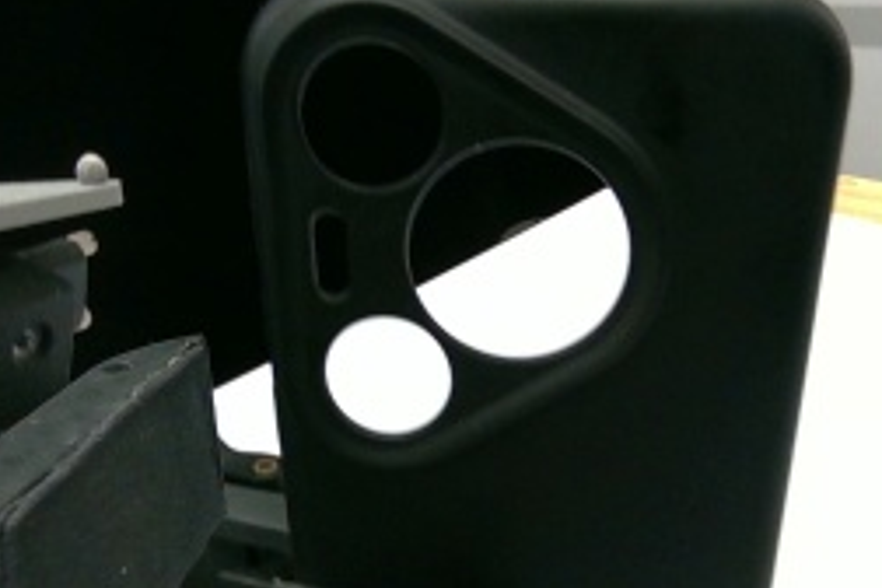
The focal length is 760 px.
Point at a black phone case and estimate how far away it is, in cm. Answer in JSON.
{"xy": [565, 516], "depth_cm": 9.8}
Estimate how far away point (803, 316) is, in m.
0.089
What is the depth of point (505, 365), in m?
0.092
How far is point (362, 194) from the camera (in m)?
0.085
